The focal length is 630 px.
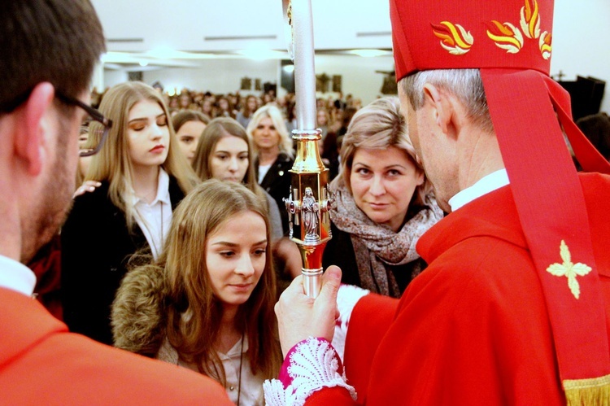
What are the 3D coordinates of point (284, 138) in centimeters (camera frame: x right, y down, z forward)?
(-18, -56, 546)

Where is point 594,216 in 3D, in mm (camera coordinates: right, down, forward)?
(602, 29, 1305)

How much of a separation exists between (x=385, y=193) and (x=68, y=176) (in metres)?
1.80

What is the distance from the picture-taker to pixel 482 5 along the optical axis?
1.39 m

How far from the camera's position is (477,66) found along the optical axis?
1.39m

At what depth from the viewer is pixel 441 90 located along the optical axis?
1410mm

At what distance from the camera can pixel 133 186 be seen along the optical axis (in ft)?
9.73

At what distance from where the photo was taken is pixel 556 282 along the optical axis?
1.20 m

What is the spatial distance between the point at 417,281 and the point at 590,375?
1.17 ft

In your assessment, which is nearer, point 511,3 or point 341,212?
point 511,3

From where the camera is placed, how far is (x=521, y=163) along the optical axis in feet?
4.18

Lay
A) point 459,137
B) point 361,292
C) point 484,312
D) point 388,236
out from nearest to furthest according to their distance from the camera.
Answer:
point 484,312
point 459,137
point 361,292
point 388,236

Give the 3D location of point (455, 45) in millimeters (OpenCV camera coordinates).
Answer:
(334, -351, 1398)

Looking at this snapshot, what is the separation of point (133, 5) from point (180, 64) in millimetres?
3235

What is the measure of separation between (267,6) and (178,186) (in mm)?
8683

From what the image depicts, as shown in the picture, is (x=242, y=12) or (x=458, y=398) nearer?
(x=458, y=398)

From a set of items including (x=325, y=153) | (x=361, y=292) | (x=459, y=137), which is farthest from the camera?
(x=325, y=153)

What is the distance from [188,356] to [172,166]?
130cm

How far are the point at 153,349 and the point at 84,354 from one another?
55.2 inches

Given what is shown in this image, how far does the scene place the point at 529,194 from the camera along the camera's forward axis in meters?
1.26

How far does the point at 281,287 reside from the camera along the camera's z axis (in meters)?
2.49

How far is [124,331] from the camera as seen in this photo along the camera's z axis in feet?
7.13
